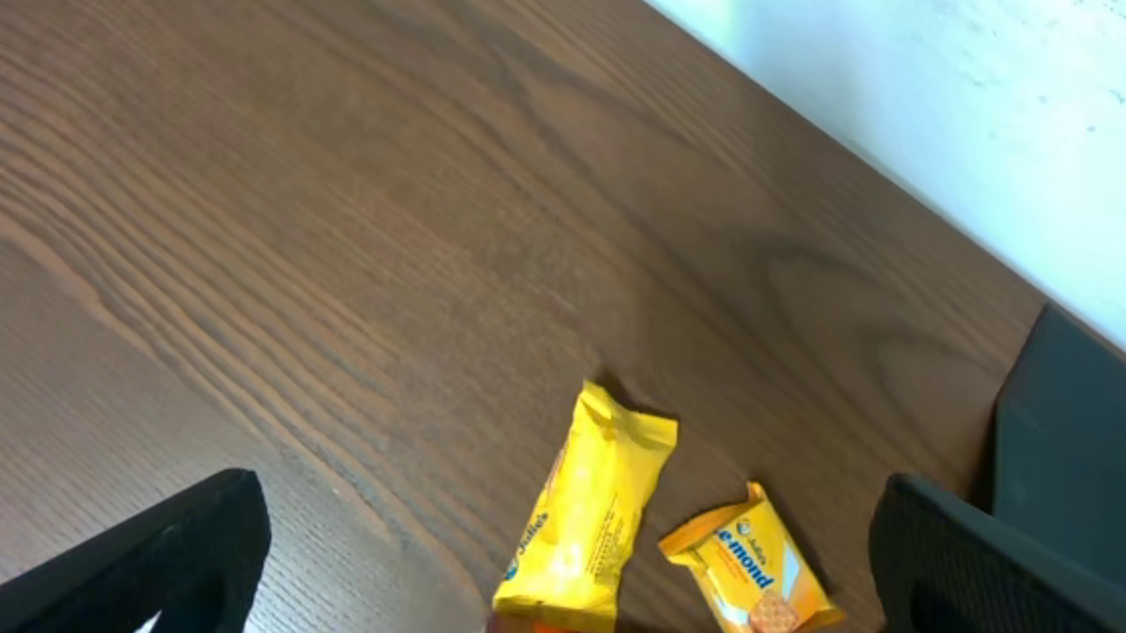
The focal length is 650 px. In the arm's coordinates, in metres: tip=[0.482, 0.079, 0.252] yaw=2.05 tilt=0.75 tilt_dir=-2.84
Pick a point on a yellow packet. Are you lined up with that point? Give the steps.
Yellow packet: at (556, 592)
Where the gripper would land if lowered straight down: (480, 471)
Offset right in the image: about 0.038 m
Offset up in the image: about -0.056 m
Image right, in the arm's axes = (cos(yaw), sin(yaw)) = (cos(2.05), sin(2.05)) = (-0.461, 0.887)
Image up, in the arm's axes = (-sin(yaw), cos(yaw)) = (-0.887, -0.461)
Move = offset right * image right + offset up * image up = 0.038 * (-0.461, 0.887) + (-0.056) * (-0.887, -0.461) = (0.032, 0.060) m
Target = tip + move = (0.482, 0.079) + (0.032, 0.060) = (0.514, 0.139) m
Distance to move = sqrt(0.032^2 + 0.060^2) = 0.068 m
Lined up (within 0.02 m)? 0.068 >= 0.02, so no
